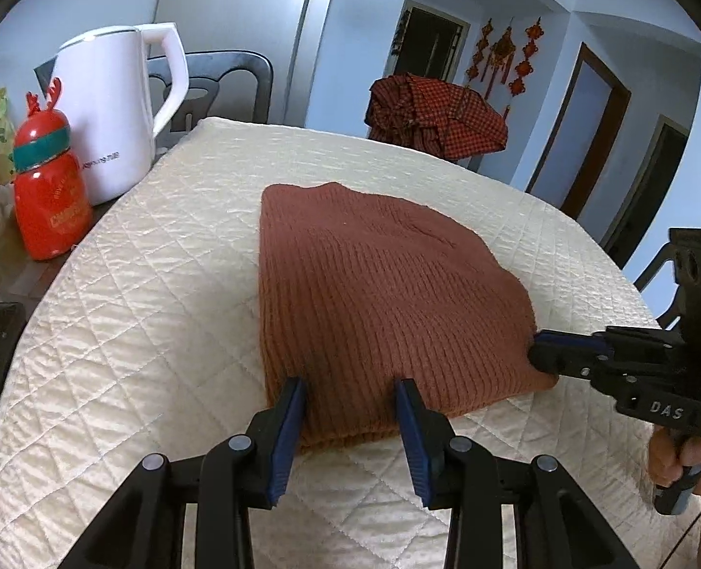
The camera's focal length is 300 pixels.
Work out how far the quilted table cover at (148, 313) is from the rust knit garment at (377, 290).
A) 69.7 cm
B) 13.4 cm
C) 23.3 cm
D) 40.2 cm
B) 13.4 cm
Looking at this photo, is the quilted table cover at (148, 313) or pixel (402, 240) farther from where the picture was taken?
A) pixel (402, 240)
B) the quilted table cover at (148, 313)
A) pixel (402, 240)
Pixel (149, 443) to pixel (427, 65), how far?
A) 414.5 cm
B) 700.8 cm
A) 414.5 cm
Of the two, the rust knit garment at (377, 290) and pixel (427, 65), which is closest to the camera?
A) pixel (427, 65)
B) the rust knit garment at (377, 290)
B) the rust knit garment at (377, 290)
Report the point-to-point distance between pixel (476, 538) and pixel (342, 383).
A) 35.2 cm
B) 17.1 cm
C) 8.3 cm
C) 8.3 cm
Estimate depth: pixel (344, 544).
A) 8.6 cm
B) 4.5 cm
A) 8.6 cm
